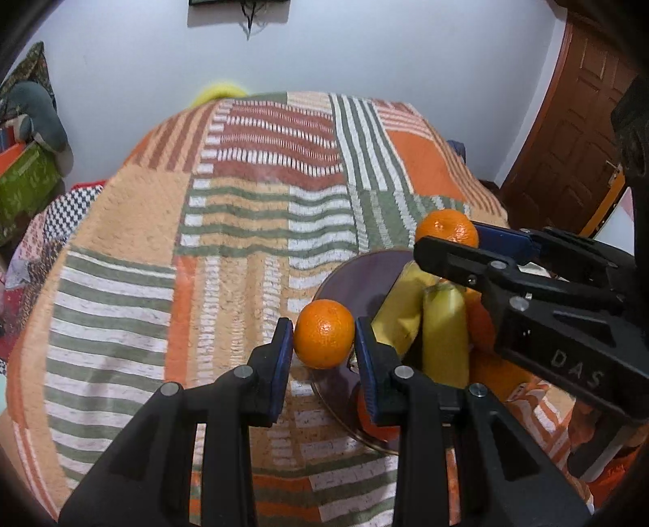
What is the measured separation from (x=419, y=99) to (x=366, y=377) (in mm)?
1447

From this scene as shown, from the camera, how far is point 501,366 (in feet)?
0.444

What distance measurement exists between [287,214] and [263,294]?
0.350ft

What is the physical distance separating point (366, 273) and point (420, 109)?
1340 mm

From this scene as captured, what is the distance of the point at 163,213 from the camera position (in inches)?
8.73

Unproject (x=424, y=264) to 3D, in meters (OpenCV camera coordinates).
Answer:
(0.050, 0.002, 0.120)

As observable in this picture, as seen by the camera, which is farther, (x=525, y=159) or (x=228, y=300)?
(x=525, y=159)

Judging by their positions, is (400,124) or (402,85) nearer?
(400,124)

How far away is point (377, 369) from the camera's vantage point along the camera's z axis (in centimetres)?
7.8

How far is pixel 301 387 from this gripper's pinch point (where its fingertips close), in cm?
6.8

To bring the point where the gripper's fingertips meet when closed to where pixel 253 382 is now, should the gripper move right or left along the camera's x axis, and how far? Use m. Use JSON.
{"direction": "left", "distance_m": 0.023}

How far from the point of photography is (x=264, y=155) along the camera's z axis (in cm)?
29.0

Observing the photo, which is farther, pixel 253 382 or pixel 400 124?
pixel 400 124

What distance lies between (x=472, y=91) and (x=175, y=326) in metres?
1.732

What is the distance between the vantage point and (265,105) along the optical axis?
0.339m

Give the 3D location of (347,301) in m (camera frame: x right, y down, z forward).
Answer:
(0.018, 0.033, 0.204)

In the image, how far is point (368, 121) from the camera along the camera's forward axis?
16.24 inches

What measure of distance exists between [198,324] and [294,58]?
1102mm

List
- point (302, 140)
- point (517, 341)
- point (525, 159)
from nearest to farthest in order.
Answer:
point (517, 341) < point (302, 140) < point (525, 159)

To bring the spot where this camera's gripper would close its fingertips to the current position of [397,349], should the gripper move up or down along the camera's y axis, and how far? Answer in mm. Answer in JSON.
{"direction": "down", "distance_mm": 28}

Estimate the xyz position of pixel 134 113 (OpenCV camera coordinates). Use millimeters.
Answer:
(-851, -661, 715)

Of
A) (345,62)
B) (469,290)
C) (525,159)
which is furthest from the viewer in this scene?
(525,159)

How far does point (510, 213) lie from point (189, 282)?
2.267 metres

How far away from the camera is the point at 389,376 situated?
0.245 ft

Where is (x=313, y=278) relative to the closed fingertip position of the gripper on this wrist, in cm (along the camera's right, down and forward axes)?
(-1.1, -1.9, 10.1)

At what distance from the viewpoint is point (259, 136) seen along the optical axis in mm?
298

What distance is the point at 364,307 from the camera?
0.204 m
